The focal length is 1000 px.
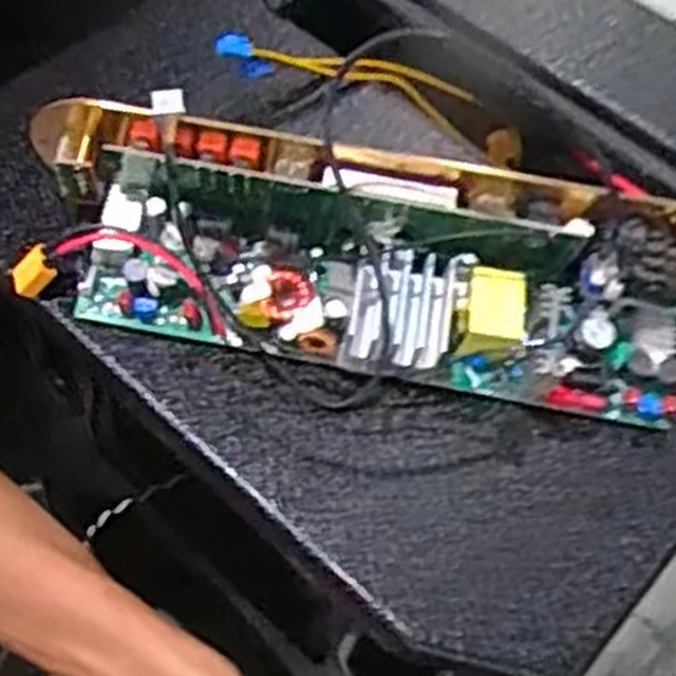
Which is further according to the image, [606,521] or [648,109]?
[648,109]

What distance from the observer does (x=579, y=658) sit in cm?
35.7

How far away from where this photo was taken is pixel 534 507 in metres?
0.387

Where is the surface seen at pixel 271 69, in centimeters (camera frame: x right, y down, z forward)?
(-3.1, -12.7, 47.0)

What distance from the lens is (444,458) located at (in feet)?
1.287

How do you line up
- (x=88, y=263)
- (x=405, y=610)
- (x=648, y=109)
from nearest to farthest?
(x=405, y=610) < (x=88, y=263) < (x=648, y=109)

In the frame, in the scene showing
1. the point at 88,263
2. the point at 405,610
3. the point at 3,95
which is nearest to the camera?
the point at 405,610

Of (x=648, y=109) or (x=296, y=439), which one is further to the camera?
(x=648, y=109)

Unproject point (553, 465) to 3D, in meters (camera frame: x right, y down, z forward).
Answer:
(0.083, 0.049, 0.396)

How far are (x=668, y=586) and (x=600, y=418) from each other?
2.154 ft

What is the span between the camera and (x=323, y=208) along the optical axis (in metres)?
0.408

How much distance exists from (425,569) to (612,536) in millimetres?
71

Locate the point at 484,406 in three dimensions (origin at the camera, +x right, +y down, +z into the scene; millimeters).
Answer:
(57, 27, 403)

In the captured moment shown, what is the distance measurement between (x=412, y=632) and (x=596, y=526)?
81 mm

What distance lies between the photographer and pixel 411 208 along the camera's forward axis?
38.9cm

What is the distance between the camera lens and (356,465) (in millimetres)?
386

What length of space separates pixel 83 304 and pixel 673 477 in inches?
9.46

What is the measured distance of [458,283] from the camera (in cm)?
40.2

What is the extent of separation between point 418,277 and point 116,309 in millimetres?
122

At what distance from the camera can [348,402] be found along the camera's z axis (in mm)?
395

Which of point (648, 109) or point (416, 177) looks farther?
point (648, 109)

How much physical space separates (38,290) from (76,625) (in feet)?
0.434

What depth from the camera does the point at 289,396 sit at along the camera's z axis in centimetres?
39.5
